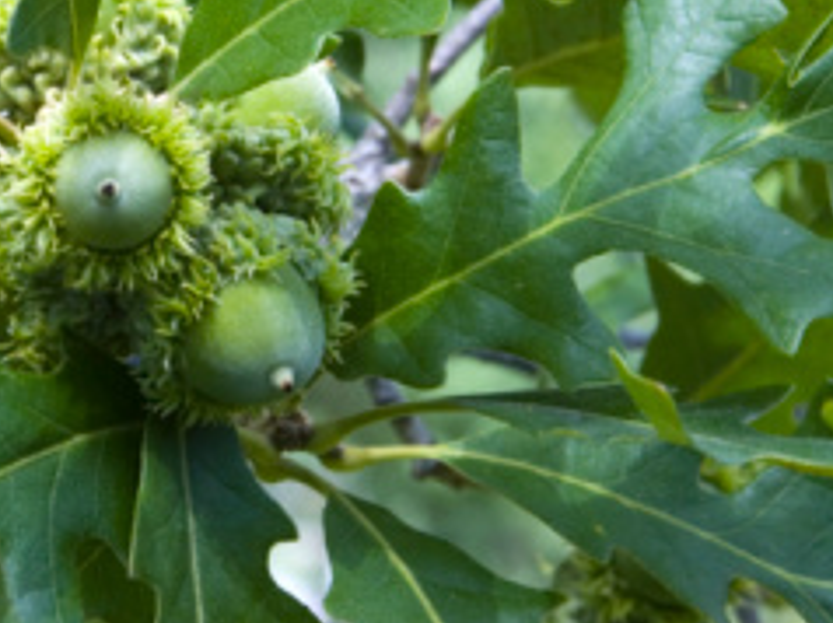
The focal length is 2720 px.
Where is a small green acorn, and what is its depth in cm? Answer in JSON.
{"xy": [257, 341], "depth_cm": 39.2}
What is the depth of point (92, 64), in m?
0.413
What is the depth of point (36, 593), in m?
0.392
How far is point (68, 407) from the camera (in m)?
0.404
